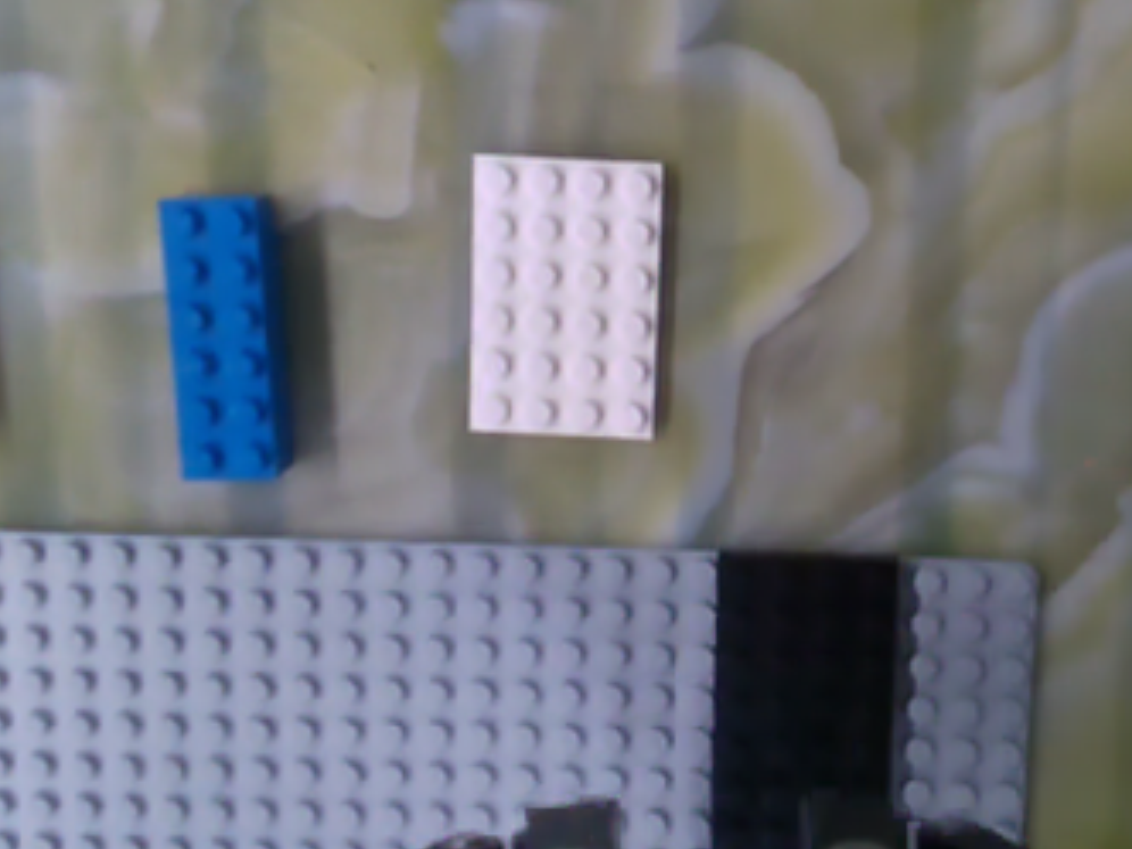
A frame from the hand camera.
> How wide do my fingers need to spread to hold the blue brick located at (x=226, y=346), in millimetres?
19 mm.
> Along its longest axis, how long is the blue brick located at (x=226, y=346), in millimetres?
47 mm.
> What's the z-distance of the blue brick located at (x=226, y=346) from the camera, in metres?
0.259 m.
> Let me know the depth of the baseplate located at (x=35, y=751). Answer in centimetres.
28.2 cm.
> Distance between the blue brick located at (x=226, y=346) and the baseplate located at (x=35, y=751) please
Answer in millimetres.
88 mm.
